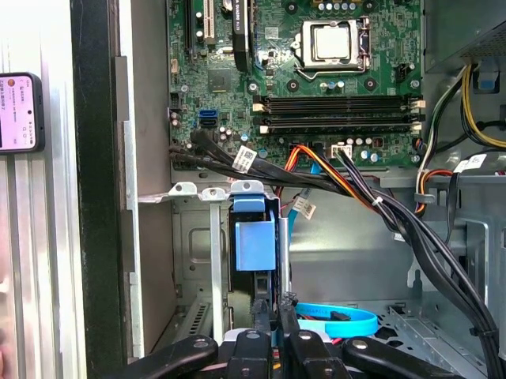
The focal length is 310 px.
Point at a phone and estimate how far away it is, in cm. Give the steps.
Position in the image: (17, 110)
Edge pixels: (22, 73), (22, 151)
Size in the image = 151 - 73 = 78 px
Real size ≈ 7.8 cm
Depth = focal length * real size / size in the image = 310 * 7.8 / 78 = 31.0 cm
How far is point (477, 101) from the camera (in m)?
0.31
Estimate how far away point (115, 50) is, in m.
0.15
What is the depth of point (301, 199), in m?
0.27
